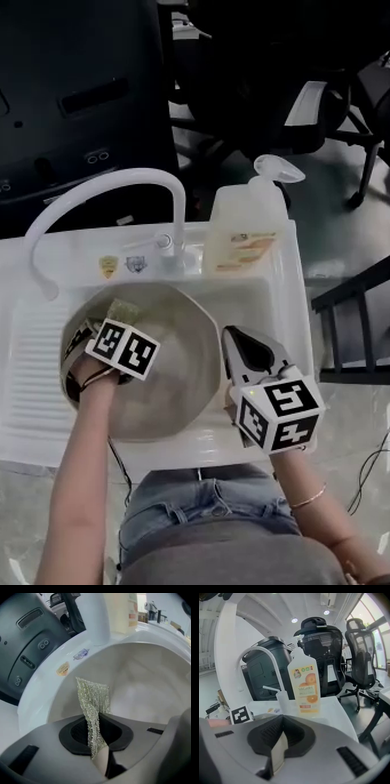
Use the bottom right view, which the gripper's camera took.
Camera-wise, point (234, 691) or point (318, 691), which is closer?
a: point (234, 691)
b: point (318, 691)
b
Next, the distance between the faucet at (272, 658) and point (334, 667).
a: 896 mm
b: 559 mm
b
Determine the distance from point (257, 651) to the bottle at (304, 684).
a: 559 mm
b: 1070 mm
a
whether the bottle at (304, 684) is farther from the viewer than point (287, 730)
a: No
b: Yes
b
Quick check: how far is point (287, 730) from point (234, 691)?
a: 588 mm
b: 864 mm
c: 1865 mm
d: 1269 mm
a
How far is the faucet at (272, 658) from me, looking through this camera?
a: 198 mm
b: 75 mm
c: 122 mm
a
